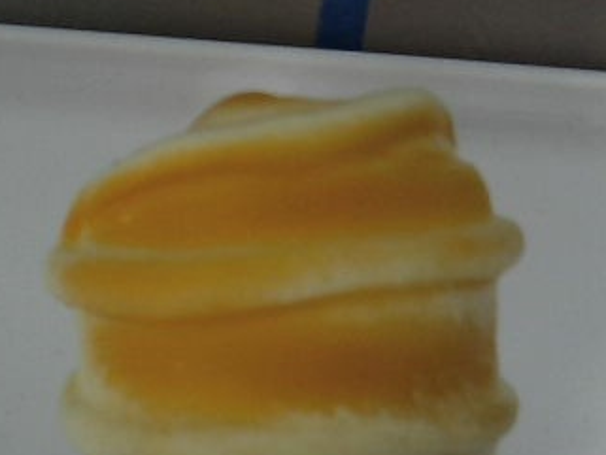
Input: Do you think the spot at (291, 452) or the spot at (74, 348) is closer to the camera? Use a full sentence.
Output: Of the spot at (291, 452) and the spot at (74, 348), the shallower in depth is the spot at (291, 452).
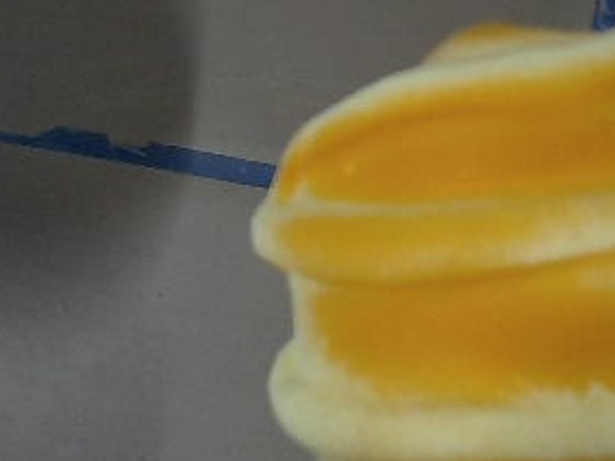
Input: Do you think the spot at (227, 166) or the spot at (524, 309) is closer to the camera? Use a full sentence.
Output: Of the spot at (227, 166) and the spot at (524, 309), the shallower in depth is the spot at (524, 309).
